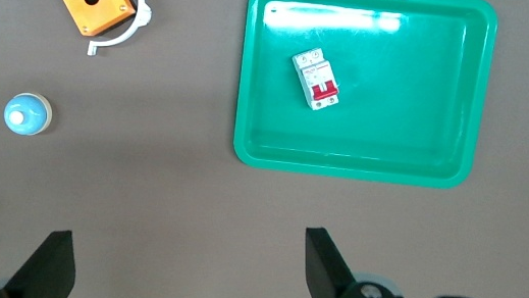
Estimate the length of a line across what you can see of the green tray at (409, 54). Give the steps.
True size ≈ 32.6 cm
Edges: (242, 69), (484, 95)
Size in pixels = √((484 − 242)² + (95 − 69)²) = 243 px
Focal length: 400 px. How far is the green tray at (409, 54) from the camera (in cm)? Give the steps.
Distance = focal length × true size ÷ size in pixels = 400 × 32.6 ÷ 243 = 53.7 cm
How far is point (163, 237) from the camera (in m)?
0.612
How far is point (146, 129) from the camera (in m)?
0.593
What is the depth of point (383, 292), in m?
0.103
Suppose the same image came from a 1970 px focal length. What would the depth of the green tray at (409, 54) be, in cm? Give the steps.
Distance = focal length × true size ÷ size in pixels = 1970 × 32.6 ÷ 243 = 264.3 cm
